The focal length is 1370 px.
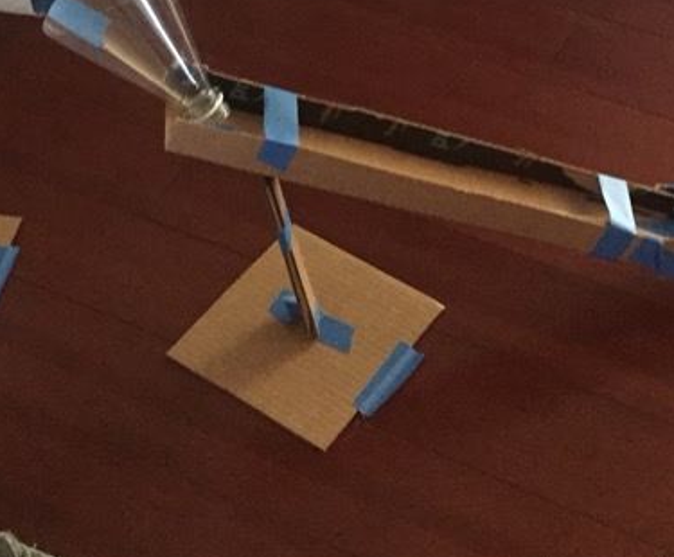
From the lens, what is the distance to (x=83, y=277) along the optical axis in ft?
4.46

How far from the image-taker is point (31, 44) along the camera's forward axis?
158cm

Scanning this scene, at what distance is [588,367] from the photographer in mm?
1269

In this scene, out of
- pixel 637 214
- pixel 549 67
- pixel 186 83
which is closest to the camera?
pixel 186 83

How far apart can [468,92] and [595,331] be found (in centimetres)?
34

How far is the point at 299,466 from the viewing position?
1216 millimetres

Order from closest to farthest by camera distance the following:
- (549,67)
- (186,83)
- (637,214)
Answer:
(186,83)
(637,214)
(549,67)

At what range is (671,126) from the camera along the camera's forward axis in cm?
145

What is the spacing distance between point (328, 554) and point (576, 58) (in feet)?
2.15

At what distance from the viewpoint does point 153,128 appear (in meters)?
1.48

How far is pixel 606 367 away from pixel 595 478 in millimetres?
117

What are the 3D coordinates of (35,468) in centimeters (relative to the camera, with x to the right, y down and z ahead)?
(-27, 17, 123)

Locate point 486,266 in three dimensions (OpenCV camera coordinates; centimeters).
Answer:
(15, -1, 134)

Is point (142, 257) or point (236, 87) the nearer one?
point (236, 87)

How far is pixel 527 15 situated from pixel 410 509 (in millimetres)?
654

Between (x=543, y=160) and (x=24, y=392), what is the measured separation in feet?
1.71

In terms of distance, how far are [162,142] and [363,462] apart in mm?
450

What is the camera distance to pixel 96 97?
59.6 inches

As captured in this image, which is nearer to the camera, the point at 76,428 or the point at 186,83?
the point at 186,83

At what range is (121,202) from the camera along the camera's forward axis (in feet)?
4.65

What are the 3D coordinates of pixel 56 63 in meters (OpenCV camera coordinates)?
(-0.32, -0.25, 1.55)

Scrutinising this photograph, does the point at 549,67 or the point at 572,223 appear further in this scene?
the point at 549,67

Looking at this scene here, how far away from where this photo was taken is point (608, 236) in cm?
119
